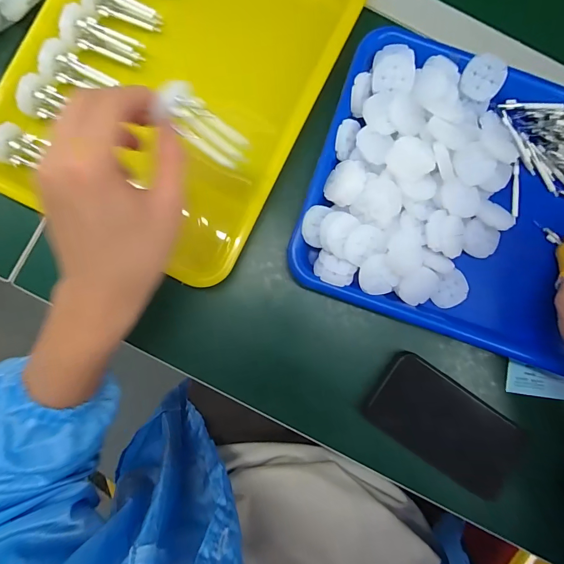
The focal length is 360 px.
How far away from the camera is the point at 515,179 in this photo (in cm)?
34.2

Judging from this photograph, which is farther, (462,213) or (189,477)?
(189,477)

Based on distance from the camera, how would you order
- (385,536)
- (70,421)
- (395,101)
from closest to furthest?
(70,421)
(395,101)
(385,536)

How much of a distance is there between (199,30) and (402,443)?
0.431m

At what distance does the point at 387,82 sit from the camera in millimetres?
321

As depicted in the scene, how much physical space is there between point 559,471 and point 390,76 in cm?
38.7

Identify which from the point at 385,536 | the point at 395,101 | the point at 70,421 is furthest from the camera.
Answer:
the point at 385,536

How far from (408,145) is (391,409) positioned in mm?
234

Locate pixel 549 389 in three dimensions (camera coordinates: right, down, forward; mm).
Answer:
(238, 96, 323)

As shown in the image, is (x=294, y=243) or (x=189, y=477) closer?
(x=294, y=243)

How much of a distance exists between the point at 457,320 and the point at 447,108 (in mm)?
185

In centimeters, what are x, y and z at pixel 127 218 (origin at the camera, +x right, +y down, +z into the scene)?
(-9.1, -3.7, 21.3)

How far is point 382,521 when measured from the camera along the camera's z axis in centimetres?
37.0

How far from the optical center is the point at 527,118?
343 mm

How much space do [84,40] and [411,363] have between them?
1.360 feet

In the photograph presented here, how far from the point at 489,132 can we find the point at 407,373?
229 mm

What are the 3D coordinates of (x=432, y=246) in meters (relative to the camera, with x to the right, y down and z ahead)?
(0.130, -0.031, 0.314)

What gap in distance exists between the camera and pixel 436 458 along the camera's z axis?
32.4 centimetres

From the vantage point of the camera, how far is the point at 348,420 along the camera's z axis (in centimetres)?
33.5

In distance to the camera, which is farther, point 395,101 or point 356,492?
point 356,492

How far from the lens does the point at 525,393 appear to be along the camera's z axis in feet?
1.084

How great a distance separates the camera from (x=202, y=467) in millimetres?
379

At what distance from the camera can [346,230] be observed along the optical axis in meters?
0.308
